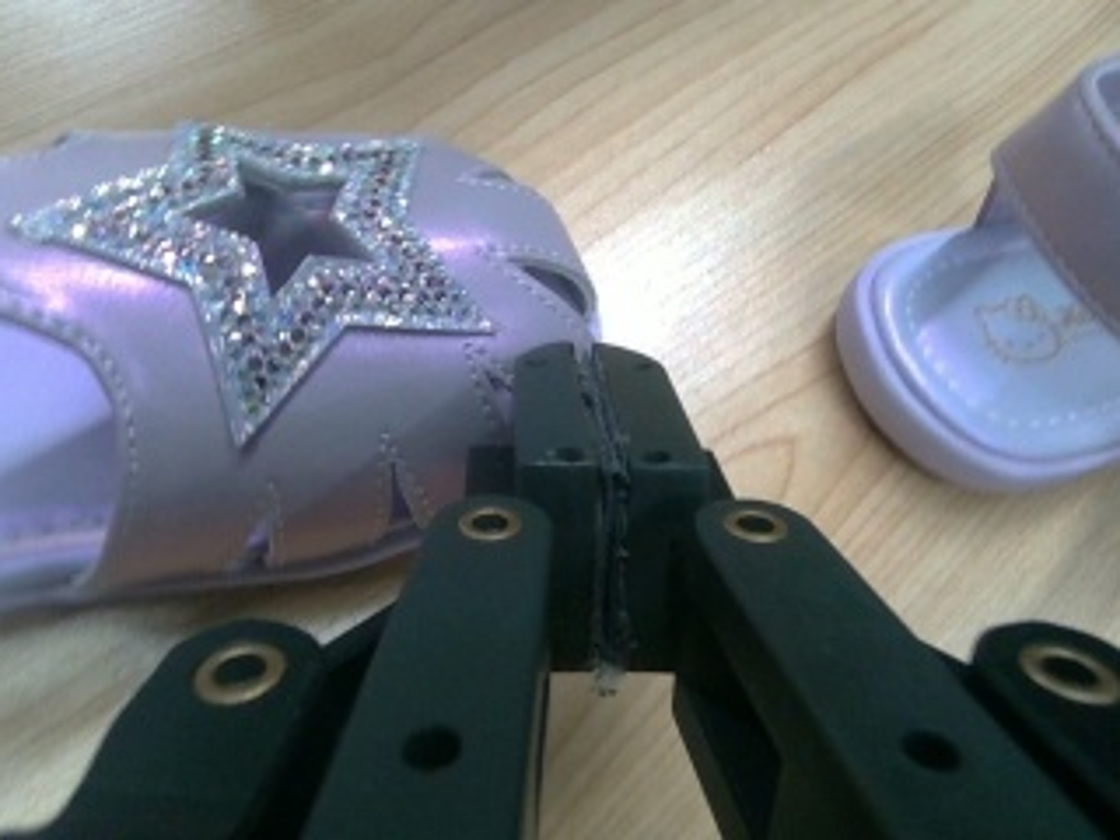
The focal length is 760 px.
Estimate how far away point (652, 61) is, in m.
0.181
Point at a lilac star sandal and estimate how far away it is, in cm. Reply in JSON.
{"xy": [1055, 334], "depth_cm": 13.8}
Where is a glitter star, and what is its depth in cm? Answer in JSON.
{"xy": [267, 218], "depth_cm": 9.2}
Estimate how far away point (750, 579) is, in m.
0.069
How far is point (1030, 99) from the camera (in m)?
0.196
